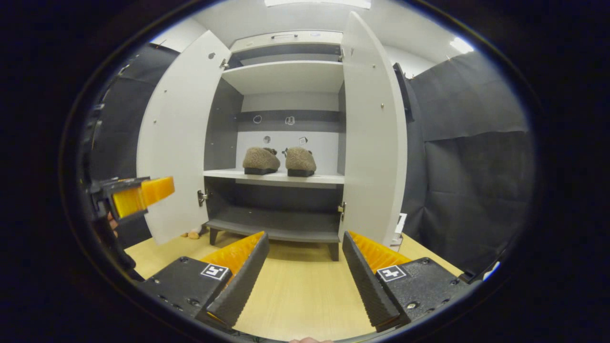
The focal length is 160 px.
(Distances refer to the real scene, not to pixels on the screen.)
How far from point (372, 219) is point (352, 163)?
0.569ft

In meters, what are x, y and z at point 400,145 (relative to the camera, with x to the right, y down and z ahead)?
(0.107, -0.039, 0.147)

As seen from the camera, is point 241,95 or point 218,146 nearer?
point 218,146

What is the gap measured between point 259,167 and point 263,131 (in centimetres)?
35.5

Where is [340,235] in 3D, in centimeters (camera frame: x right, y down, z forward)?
(9.7, 18.9, 38.7)

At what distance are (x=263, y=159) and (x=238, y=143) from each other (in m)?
0.381

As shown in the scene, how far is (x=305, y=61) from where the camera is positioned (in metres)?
0.390

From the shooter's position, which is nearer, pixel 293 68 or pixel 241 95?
pixel 293 68

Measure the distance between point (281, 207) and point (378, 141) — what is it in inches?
22.08

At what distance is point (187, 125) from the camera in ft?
1.037

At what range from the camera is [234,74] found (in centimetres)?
42.6

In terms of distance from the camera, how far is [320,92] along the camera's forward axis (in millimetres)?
625

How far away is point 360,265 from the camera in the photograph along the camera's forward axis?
0.086 m

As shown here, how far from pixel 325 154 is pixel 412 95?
1029 mm

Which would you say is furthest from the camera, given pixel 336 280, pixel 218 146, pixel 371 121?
pixel 218 146

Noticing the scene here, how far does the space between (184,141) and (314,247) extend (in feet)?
1.966

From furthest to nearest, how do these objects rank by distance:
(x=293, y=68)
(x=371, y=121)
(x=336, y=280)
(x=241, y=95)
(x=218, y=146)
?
(x=241, y=95), (x=218, y=146), (x=293, y=68), (x=336, y=280), (x=371, y=121)

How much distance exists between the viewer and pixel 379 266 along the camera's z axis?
0.078 m

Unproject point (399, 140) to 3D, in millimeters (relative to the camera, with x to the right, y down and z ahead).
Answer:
(106, -45, 147)

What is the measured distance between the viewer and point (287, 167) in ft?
1.269

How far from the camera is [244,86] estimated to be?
55.6 centimetres

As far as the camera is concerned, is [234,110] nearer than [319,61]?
No

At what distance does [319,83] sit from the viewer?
0.541 metres
